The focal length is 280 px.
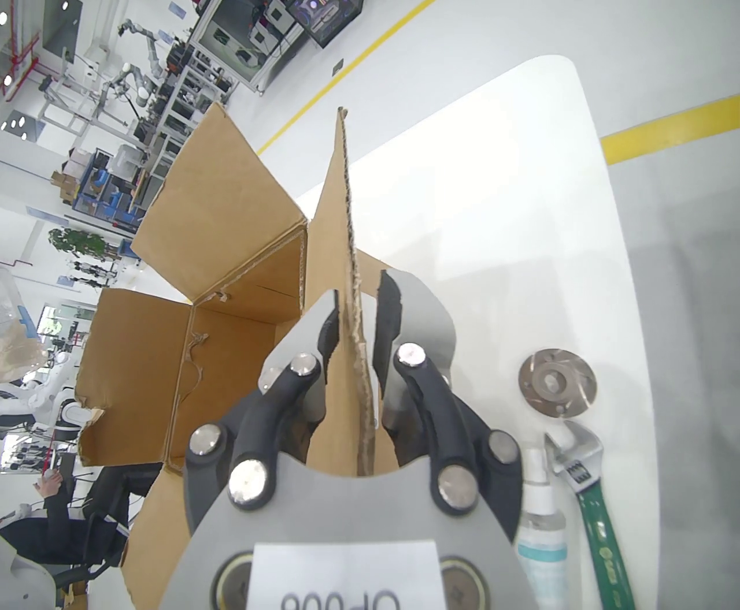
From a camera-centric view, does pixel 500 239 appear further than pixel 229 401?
No

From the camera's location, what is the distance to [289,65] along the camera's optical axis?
8.915 feet

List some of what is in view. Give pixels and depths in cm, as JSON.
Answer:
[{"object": "metal disc", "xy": [558, 380], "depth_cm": 22.0}]

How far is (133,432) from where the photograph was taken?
1.092 ft

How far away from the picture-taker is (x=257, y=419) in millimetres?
70

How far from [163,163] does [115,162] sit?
0.719 metres

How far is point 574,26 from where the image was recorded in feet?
2.854

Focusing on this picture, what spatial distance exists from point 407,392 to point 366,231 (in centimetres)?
38.2

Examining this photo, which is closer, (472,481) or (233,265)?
(472,481)

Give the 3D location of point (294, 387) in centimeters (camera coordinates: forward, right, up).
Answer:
(7.9, -1.9, -2.7)

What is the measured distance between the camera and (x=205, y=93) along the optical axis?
13.553 feet

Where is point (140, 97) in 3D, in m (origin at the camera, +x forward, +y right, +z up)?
(3.751, -3.159, 2.853)

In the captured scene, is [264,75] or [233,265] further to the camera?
[264,75]

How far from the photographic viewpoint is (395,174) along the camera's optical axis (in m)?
0.428

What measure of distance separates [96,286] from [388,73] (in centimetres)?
655.0

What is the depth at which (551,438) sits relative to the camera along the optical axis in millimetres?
212

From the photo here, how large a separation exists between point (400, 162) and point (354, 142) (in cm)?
135.5

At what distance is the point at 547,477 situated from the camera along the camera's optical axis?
0.204m
